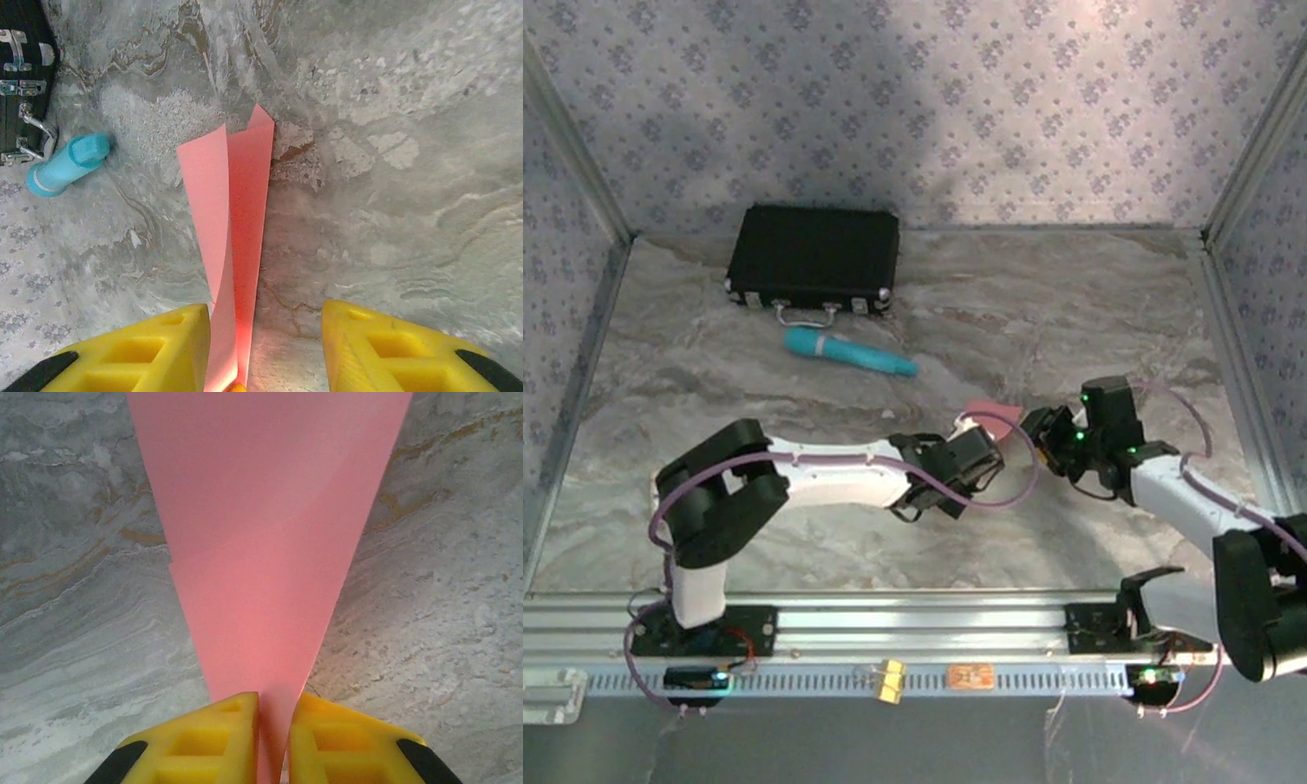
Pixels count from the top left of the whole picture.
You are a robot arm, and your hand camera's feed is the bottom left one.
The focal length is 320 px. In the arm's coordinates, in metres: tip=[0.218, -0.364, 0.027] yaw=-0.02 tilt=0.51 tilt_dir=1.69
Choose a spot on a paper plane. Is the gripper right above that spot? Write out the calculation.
Paper plane: pixel (270, 539)
Spot straight below the gripper: (270, 708)
Gap right in the image: about 0.000 m
Gap up in the image: about 0.051 m
Image right, in the arm's axes = (cos(yaw), sin(yaw)) = (cos(-0.02), sin(-0.02)) = (1.000, -0.020)
Image up, in the arm's axes = (-sin(yaw), cos(yaw)) = (0.020, 1.000)
Move = gap right * image right + gap up * image up = 0.000 * (1.000, -0.020) + 0.051 * (0.020, 1.000) = (0.001, 0.051) m
New position = tip + move = (0.218, -0.364) + (0.001, 0.051) = (0.219, -0.313) m
Length of the move = sqrt(0.001^2 + 0.051^2) = 0.051 m
Lined up (within 0.02 m)? 0.051 >= 0.02, so no
